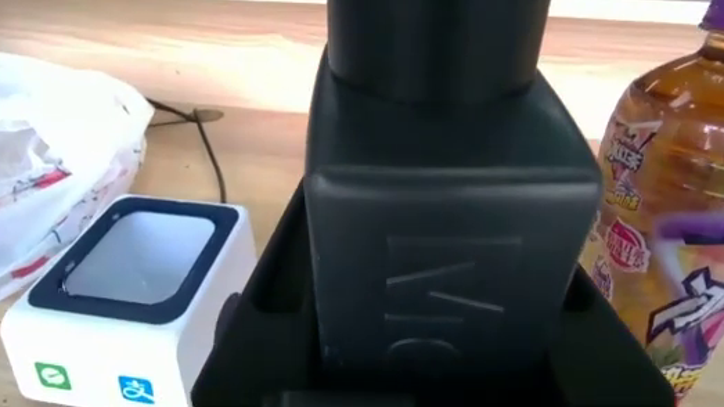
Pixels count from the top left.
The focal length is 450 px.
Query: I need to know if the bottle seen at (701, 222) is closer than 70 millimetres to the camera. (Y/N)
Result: N
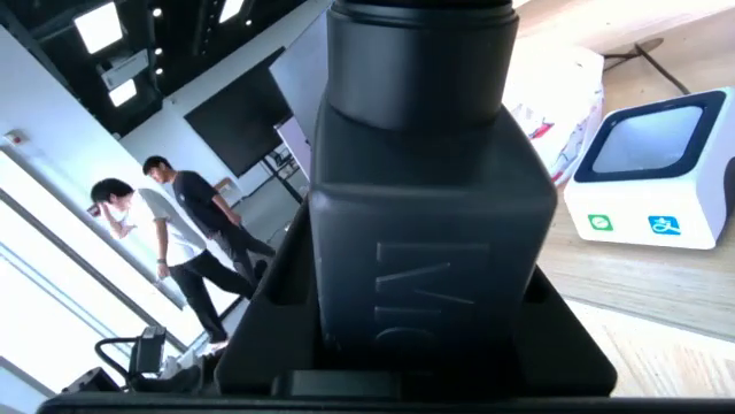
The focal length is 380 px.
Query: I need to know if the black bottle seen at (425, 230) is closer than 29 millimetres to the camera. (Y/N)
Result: N
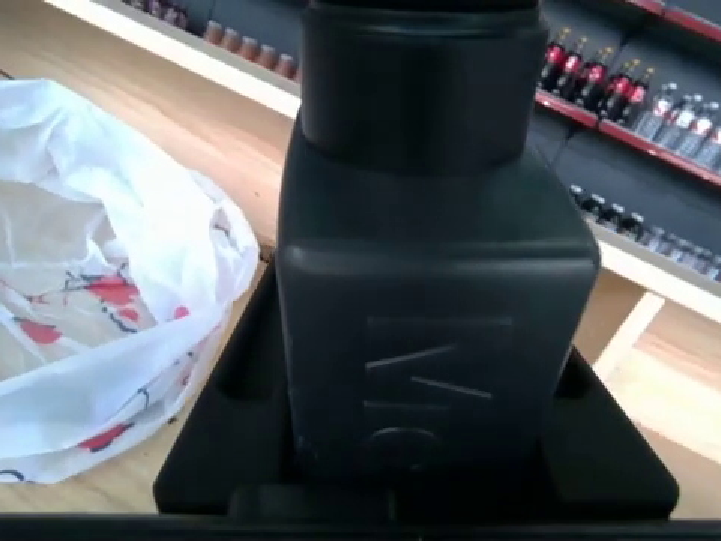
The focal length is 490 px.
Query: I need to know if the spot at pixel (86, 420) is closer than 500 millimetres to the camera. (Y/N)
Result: Y
